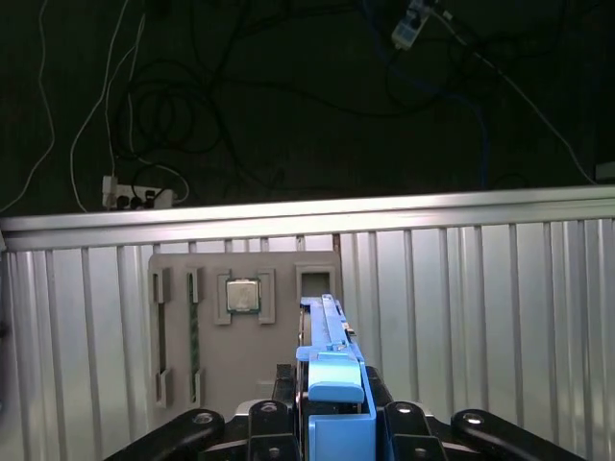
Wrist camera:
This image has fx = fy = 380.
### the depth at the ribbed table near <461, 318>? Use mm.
429

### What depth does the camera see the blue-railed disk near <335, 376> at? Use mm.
129

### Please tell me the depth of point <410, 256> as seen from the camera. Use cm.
43

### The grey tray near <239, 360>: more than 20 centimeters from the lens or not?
yes

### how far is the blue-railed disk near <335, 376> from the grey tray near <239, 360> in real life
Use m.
0.31

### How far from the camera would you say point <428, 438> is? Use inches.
4

